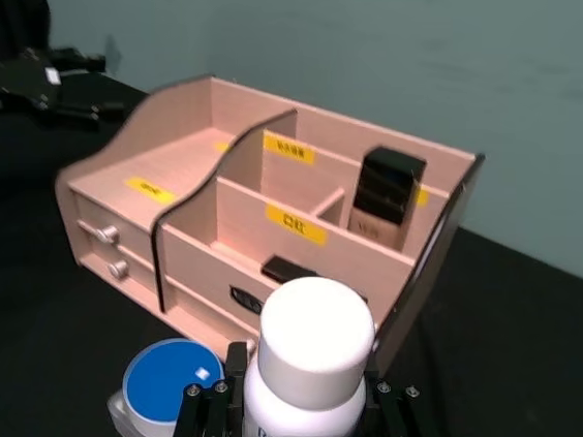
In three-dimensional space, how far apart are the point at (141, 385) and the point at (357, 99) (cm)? 41.8 cm
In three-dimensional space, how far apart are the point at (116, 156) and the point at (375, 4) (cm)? 32.4 cm
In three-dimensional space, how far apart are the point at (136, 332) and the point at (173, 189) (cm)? 11.7 cm
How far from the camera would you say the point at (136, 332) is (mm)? 310 mm
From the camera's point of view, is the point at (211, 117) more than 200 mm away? yes
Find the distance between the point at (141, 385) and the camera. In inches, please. 8.5 in
